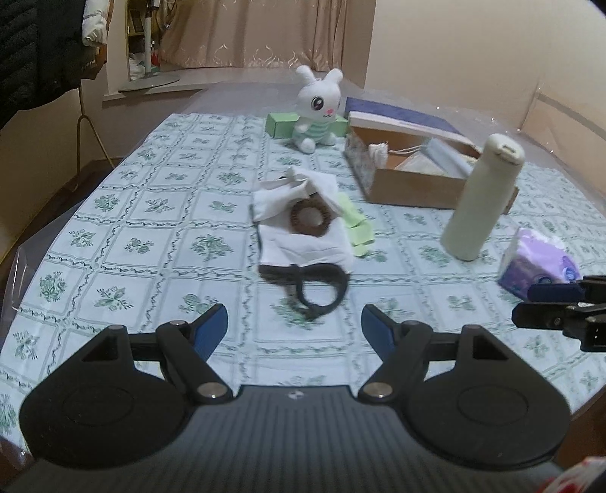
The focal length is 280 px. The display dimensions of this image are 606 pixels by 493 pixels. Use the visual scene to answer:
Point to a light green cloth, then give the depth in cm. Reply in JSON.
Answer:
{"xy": [356, 227], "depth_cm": 38.5}

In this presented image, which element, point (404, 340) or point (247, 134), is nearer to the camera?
point (404, 340)

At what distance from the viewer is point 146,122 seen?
1.315 m

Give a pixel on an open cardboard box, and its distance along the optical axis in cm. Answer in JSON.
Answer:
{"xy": [412, 187], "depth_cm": 42.3}

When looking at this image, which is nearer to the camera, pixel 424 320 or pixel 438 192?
pixel 424 320

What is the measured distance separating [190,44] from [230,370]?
2242 mm

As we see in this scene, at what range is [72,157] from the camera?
3.733 feet

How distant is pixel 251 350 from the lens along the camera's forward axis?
0.770ft

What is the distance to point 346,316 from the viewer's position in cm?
27.3

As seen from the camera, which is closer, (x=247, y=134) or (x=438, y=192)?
(x=438, y=192)

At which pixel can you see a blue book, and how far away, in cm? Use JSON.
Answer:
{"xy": [398, 117], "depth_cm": 68.9}

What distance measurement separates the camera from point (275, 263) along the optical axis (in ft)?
0.995

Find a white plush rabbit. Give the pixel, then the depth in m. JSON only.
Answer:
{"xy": [317, 110], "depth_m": 0.521}

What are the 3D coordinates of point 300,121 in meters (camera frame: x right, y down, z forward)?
(0.010, -0.244, 0.547)

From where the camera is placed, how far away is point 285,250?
31.5 centimetres

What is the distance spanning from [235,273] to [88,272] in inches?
7.30

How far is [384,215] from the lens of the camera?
1.373 feet

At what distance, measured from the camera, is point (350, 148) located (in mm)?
542

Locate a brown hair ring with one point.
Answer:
[311,217]

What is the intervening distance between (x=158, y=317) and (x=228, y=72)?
1.819m

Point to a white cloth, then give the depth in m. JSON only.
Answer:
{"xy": [303, 242], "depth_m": 0.314}

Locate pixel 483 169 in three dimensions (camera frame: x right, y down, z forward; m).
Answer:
(0.240, -0.090, 0.294)

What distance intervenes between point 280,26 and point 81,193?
68.07 inches
